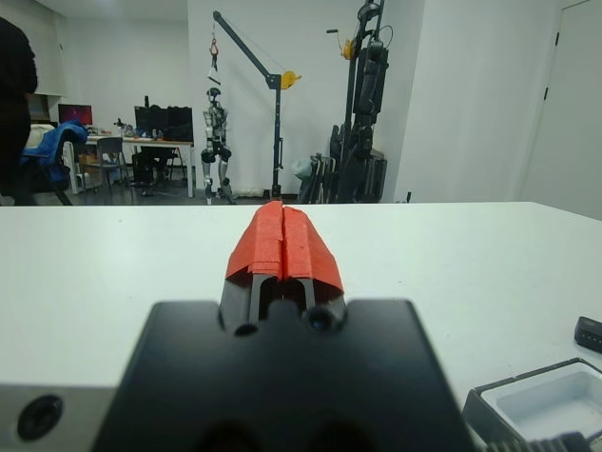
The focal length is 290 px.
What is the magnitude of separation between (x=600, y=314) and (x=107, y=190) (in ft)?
11.28

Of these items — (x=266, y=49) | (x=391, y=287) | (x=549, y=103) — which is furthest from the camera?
(x=266, y=49)

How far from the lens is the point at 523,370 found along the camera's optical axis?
0.727 feet

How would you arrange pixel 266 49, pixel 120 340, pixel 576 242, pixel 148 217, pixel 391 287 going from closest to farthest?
pixel 120 340 < pixel 391 287 < pixel 148 217 < pixel 576 242 < pixel 266 49

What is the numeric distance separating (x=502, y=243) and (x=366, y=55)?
61.05 inches

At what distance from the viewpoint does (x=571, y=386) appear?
0.619 ft

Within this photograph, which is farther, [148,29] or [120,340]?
[148,29]

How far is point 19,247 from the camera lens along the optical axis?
0.32 m

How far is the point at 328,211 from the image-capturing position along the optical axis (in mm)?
605

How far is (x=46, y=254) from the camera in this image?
31.4 centimetres

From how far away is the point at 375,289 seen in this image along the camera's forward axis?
318mm

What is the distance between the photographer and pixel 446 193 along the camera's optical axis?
2394 mm

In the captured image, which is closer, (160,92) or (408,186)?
(408,186)

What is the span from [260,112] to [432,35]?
1.51 m

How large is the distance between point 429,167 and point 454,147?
22.0 cm

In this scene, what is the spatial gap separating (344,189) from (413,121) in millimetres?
726

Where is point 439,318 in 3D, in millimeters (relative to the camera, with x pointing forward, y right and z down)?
(278, 132, 88)

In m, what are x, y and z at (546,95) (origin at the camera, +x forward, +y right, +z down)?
(2.120, 1.732, -0.920)

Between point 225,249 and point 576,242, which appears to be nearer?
point 225,249

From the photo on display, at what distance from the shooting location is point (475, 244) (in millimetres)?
503

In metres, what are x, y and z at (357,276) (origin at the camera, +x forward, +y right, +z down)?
(0.343, 0.066, 0.060)

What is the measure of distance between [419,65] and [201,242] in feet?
7.53

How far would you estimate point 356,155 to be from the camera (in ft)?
6.72
